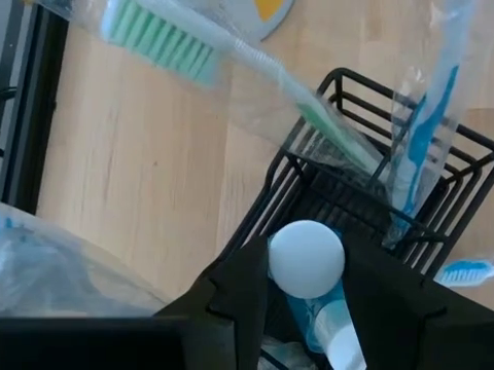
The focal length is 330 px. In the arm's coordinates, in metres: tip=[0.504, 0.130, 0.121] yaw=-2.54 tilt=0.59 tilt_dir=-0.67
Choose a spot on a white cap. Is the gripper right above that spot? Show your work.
White cap: pixel (306, 255)
Spot straight below the gripper: (302, 246)
Error right in the picture ≈ 0.003 m
Error up in the picture ≈ -0.002 m
Picture right, in the arm's axes = (cos(yaw), sin(yaw)) = (cos(-2.54), sin(-2.54)) = (-0.824, -0.566)
Picture up, in the arm's axes = (-sin(yaw), cos(yaw)) = (0.566, -0.824)
Move = error right * picture right + error up * picture up = 0.003 * (-0.824, -0.566) + (-0.002) * (0.566, -0.824) = (-0.004, 0.000) m
Target = tip + move = (0.504, 0.130) + (-0.004, 0.000) = (0.500, 0.130) m
Distance to move = sqrt((-0.004)^2 + 0.000^2) = 0.004 m
Lined up (within 0.02 m)? 0.004 < 0.02, so yes
